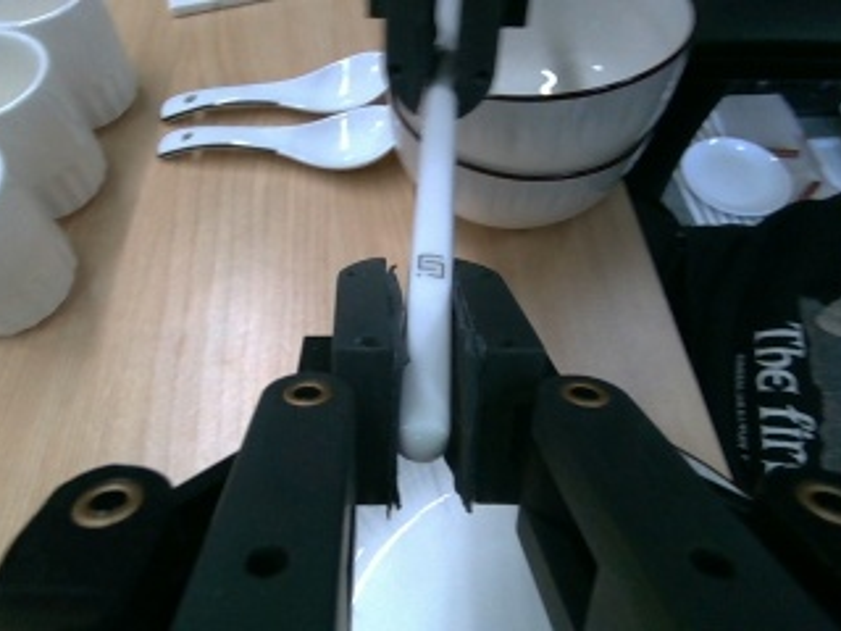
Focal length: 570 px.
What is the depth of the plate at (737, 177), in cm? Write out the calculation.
Real size ≈ 20.0 cm
Edges: (684, 176), (789, 176)
Size in pixels = 789 − 684 = 105 px
Distance = focal length × real size / size in pixels = 570 × 20.0 / 105 = 108.6 cm
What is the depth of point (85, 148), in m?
0.28
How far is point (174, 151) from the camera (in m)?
0.30
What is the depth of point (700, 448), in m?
0.22
